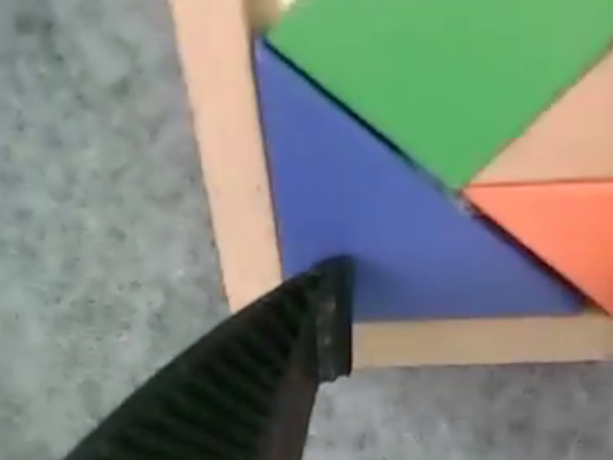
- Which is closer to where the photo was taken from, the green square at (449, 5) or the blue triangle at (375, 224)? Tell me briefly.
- The green square, I think.
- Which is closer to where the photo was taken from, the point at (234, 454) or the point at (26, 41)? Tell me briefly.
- The point at (234, 454), I think.
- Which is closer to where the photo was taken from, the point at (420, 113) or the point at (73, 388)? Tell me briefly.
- The point at (420, 113), I think.
